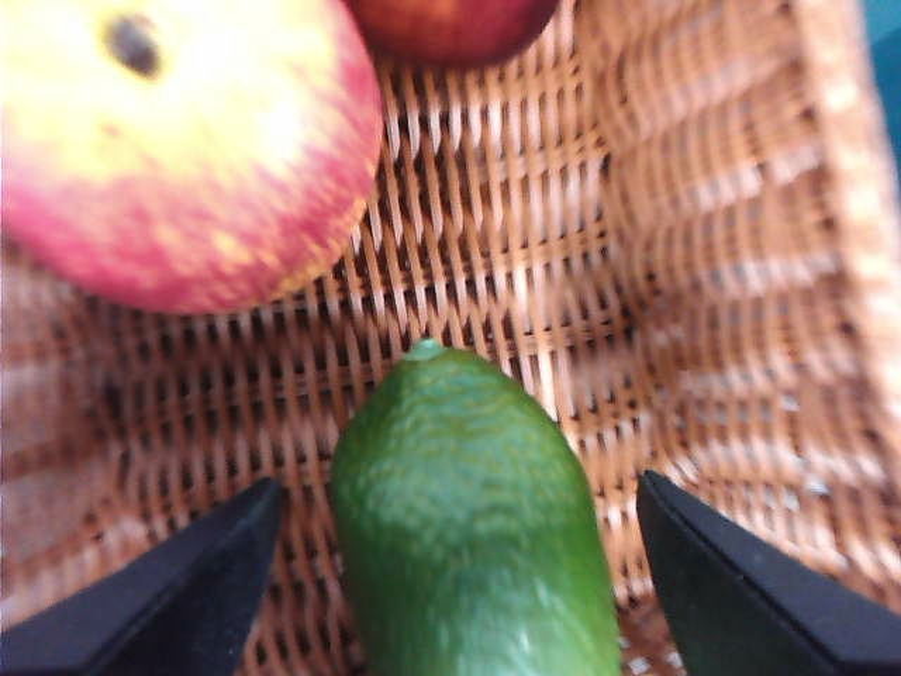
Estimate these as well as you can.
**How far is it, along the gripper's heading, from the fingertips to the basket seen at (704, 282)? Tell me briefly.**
Estimated 4.0 cm.

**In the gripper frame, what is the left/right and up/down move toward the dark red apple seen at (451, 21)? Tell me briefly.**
0.3 cm left and 8.5 cm up in the gripper frame.

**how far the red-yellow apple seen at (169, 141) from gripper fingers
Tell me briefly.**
Around 7.9 cm to the red-yellow apple seen at (169, 141).

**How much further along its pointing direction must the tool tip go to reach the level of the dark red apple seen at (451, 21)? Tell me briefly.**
The dark red apple seen at (451, 21) is 3.2 cm ahead.

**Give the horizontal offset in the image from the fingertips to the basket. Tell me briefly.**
Estimate: 5.6 cm right.

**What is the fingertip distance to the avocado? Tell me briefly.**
The fingertips are 1.6 cm from the avocado.

